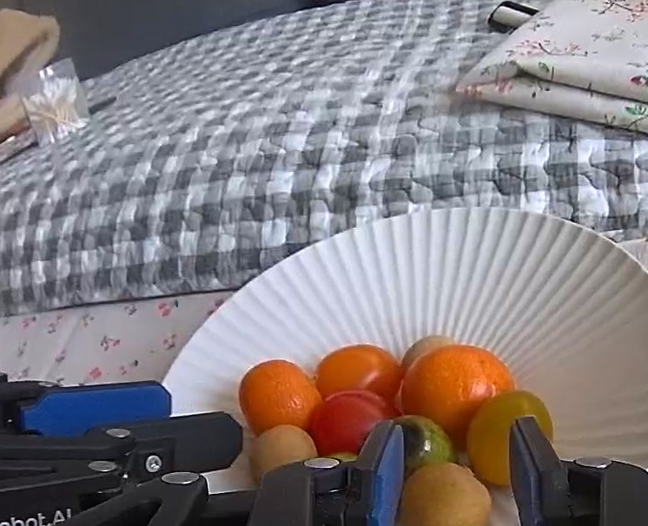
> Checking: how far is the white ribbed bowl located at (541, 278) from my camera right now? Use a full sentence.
As far as I can tell, the white ribbed bowl located at (541, 278) is 27.7 centimeters from the camera.
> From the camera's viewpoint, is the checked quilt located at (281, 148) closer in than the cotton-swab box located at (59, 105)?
yes
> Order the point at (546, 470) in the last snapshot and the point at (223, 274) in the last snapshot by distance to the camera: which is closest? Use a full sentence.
Between the point at (546, 470) in the last snapshot and the point at (223, 274) in the last snapshot, the one more in the foreground is the point at (546, 470) in the last snapshot.
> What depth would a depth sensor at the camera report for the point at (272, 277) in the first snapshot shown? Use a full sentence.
As far as I can tell, the point at (272, 277) in the first snapshot shown is 33.3 centimeters from the camera.
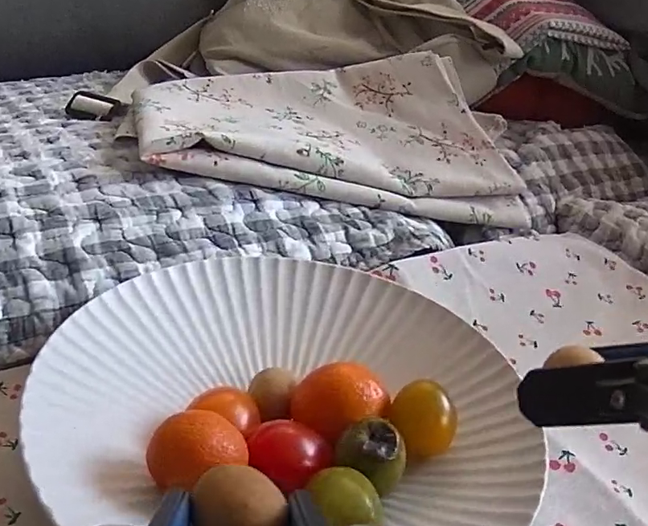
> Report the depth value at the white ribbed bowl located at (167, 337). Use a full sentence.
The photo places the white ribbed bowl located at (167, 337) at a depth of 28.2 centimeters.
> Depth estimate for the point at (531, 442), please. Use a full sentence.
Measured from the camera, the point at (531, 442) is 23.2 centimeters away.
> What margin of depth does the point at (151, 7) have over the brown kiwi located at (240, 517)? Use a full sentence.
The point at (151, 7) is farther from the camera than the brown kiwi located at (240, 517) by 58.6 centimeters.
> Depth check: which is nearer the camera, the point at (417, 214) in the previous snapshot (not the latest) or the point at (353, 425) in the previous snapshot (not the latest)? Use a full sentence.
Comparing the point at (417, 214) in the previous snapshot (not the latest) with the point at (353, 425) in the previous snapshot (not the latest), the nearer to the camera is the point at (353, 425) in the previous snapshot (not the latest).
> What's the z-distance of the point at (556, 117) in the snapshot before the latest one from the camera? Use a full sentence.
From the lens, the point at (556, 117) in the snapshot before the latest one is about 35.4 centimeters away.
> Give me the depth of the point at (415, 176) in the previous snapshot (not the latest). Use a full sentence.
As far as I can tell, the point at (415, 176) in the previous snapshot (not the latest) is 36.7 centimeters from the camera.
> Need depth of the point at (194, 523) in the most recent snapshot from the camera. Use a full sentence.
The distance between the camera and the point at (194, 523) in the most recent snapshot comes out to 13.4 centimeters.
